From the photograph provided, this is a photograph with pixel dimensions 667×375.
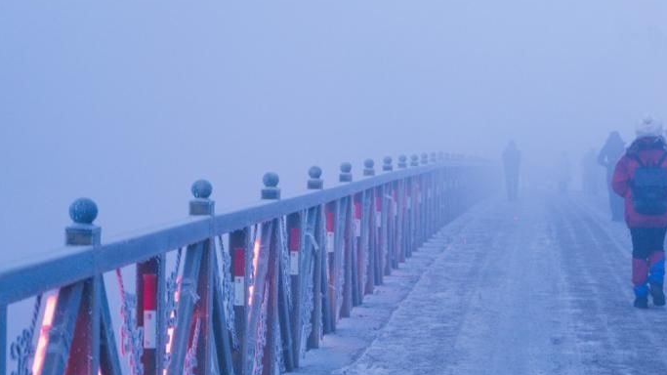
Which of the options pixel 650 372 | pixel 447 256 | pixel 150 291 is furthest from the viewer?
pixel 447 256

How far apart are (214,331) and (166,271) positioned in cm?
100

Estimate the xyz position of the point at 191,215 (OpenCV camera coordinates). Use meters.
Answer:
(-0.71, 0.14, 6.22)

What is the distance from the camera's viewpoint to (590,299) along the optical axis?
40.6 feet

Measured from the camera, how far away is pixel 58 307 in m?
4.35

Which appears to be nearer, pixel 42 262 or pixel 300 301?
pixel 42 262

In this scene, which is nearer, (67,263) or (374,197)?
(67,263)

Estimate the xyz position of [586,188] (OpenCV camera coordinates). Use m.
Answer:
(10.82, 0.07, 51.28)

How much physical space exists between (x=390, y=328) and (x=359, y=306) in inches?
60.4

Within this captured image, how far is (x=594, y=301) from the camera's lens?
40.1 ft

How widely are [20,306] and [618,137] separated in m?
17.3

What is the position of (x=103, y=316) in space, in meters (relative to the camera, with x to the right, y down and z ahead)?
(-0.88, 0.50, 4.74)

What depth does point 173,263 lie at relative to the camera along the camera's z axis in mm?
5952

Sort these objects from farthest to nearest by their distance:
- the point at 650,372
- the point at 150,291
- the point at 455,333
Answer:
1. the point at 455,333
2. the point at 650,372
3. the point at 150,291

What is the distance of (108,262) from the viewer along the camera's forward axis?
186 inches

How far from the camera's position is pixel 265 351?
803 cm

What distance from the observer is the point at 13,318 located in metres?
32.3

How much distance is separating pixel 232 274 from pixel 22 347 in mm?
3080

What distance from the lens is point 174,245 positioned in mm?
5569

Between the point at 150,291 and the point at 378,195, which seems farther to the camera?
the point at 378,195

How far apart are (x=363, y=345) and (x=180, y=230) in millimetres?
4419

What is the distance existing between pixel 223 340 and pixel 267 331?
141 cm

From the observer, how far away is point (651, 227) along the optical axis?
39.3ft
